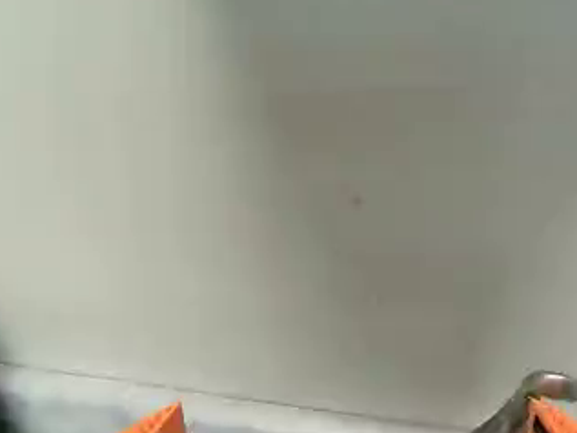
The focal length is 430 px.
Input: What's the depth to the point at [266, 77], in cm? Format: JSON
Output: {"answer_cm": 29.3}
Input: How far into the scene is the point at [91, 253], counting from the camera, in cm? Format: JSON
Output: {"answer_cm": 39.8}
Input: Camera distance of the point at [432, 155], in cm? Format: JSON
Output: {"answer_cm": 27.1}
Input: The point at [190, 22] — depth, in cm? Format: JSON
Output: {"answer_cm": 29.8}
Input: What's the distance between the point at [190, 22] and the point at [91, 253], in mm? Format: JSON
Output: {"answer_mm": 208}
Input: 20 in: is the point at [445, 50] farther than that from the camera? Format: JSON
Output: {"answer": false}
